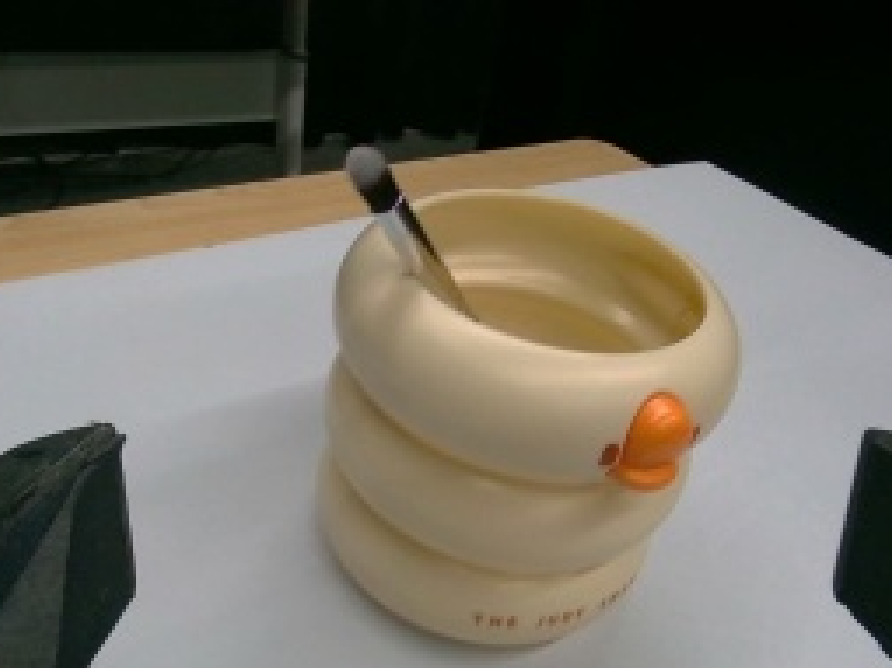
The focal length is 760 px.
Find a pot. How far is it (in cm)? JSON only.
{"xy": [522, 435], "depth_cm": 15.9}
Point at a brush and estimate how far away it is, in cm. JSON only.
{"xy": [407, 222], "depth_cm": 16.1}
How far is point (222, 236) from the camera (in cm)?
41.4
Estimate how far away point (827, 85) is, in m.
0.917
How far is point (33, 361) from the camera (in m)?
0.282
